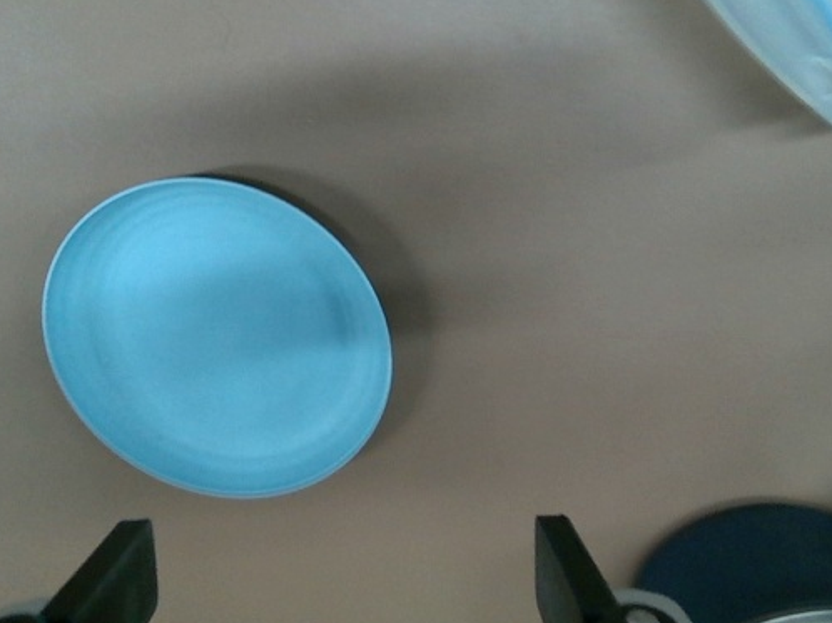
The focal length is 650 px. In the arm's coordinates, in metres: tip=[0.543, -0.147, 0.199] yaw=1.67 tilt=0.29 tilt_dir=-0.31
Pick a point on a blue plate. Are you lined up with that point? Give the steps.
Blue plate: pixel (216, 338)
Spot straight below the gripper: (410, 257)
Gap right in the picture ≈ -0.115 m
Gap up in the picture ≈ -0.052 m
Picture right, in the arm's axes = (cos(yaw), sin(yaw)) = (cos(1.67), sin(1.67)) = (-0.099, 0.995)
Picture up, in the arm's axes = (-sin(yaw), cos(yaw)) = (-0.995, -0.099)
Move = gap right × picture right + gap up × picture up = -0.115 × (-0.099, 0.995) + (-0.052) × (-0.995, -0.099) = (0.063, -0.109) m
Goal = tip + move = (0.543, -0.147) + (0.063, -0.109) = (0.606, -0.256) m
Length of the move = √(0.063² + (-0.109)²) = 0.126 m
Lined up (within 0.02 m)? 0.126 ≥ 0.02, so no
